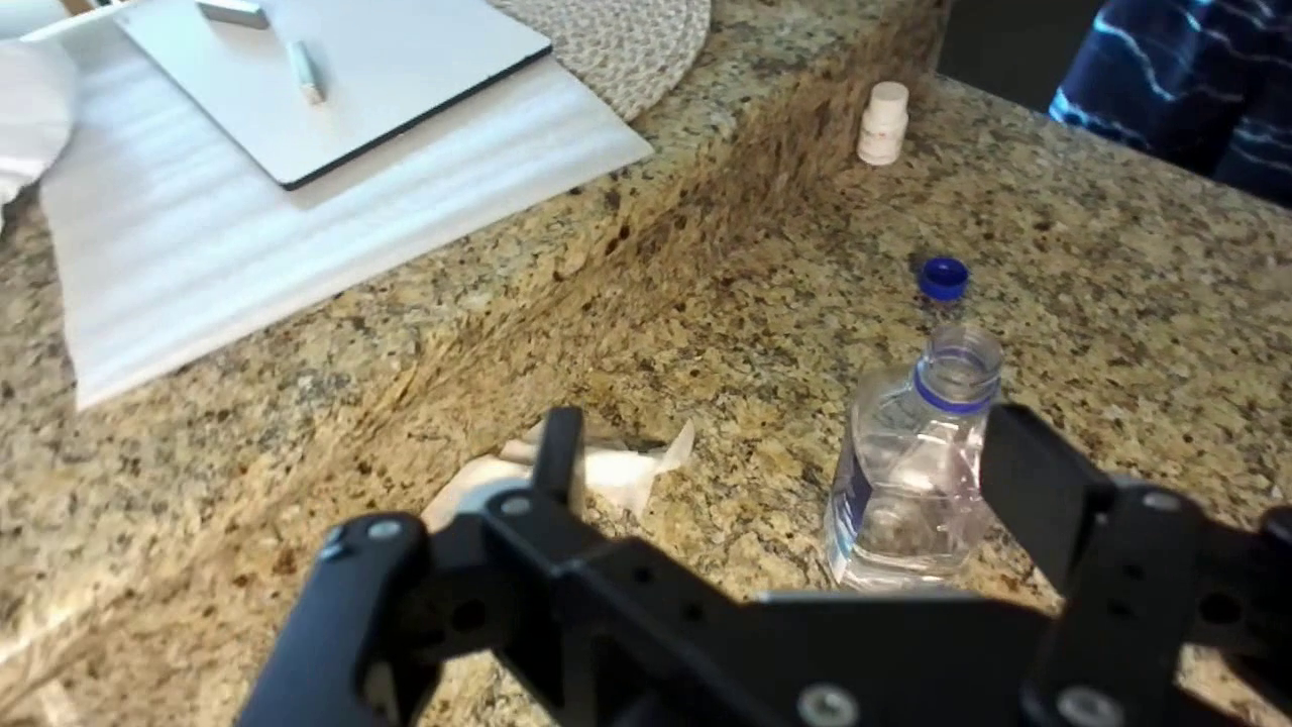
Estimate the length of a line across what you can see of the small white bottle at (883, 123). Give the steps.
Actual span ≈ 6.4 cm
Opposite edges: (872, 166), (895, 82)
Apparent span = √((895 - 872)² + (166 - 82)²) = 87 px
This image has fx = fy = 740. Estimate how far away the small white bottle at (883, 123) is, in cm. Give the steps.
Depth = focal length × actual span / apparent span = 740 × 6.4 / 87 = 54.4 cm
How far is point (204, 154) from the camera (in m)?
0.450
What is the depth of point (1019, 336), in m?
0.492
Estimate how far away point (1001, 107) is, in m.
0.639
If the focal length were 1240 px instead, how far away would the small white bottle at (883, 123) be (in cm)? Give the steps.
Depth = focal length × actual span / apparent span = 1240 × 6.4 / 87 = 91.2 cm
